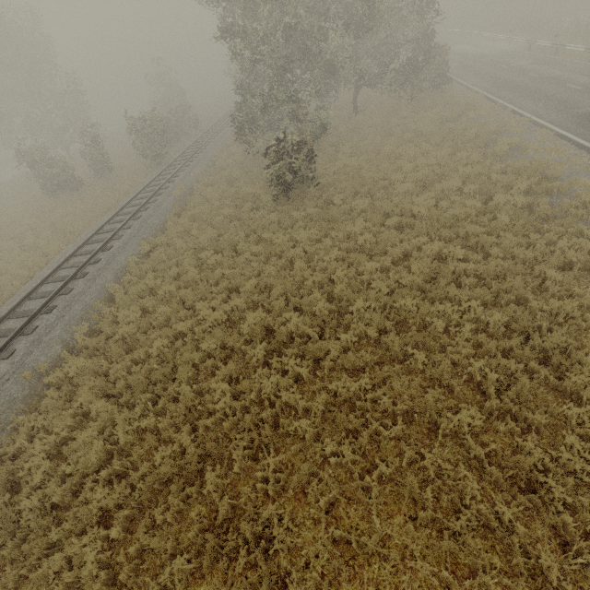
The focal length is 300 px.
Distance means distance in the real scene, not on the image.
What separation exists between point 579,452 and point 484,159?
1303 centimetres

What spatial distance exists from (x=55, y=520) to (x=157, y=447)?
7.00ft

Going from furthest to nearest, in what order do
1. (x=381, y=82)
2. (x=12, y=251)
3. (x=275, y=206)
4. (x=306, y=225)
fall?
(x=381, y=82) > (x=12, y=251) > (x=275, y=206) > (x=306, y=225)

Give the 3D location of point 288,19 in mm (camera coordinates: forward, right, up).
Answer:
(15398, -361, 14364)

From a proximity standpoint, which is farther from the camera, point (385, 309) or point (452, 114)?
point (452, 114)

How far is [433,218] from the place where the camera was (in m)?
10.8

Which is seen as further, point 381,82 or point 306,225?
point 381,82

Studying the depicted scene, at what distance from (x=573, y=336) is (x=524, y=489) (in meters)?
3.57

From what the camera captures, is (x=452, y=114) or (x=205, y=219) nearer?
(x=205, y=219)

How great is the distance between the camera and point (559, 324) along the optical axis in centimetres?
704

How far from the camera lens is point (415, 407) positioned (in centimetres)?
604

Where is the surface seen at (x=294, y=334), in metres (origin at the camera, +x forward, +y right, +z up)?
(8.20, -0.01, -1.09)

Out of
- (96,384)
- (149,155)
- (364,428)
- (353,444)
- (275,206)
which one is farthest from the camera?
(149,155)

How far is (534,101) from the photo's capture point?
17.3 meters

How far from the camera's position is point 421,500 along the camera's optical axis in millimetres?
5148

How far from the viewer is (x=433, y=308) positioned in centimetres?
745

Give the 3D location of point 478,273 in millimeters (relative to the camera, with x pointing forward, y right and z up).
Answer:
(8453, 5270, 621)

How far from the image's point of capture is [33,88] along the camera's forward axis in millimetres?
31156

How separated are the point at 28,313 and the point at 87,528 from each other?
30.0ft

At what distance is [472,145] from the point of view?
48.4ft

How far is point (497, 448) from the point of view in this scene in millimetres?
5160
